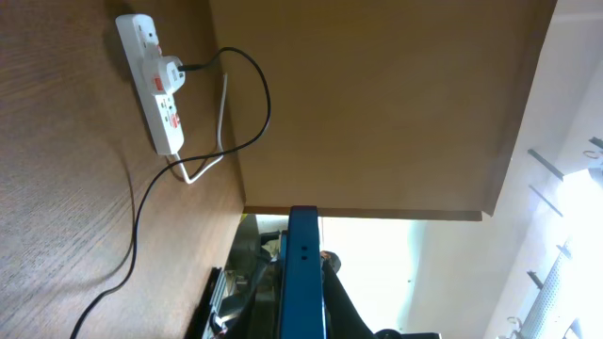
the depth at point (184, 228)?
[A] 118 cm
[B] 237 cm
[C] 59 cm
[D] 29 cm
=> C
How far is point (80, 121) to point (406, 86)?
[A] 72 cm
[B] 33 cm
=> A
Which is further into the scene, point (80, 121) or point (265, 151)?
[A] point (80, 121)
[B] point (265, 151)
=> B
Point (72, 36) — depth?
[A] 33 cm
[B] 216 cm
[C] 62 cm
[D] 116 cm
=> A
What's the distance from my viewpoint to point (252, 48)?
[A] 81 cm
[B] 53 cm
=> A
